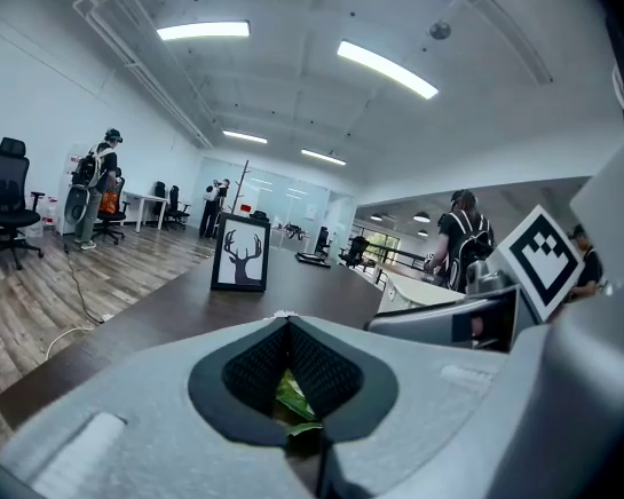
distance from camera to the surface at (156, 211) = 3.19m
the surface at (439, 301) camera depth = 0.46m
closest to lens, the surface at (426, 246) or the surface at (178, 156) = the surface at (178, 156)
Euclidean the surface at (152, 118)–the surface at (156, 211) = 2.20m
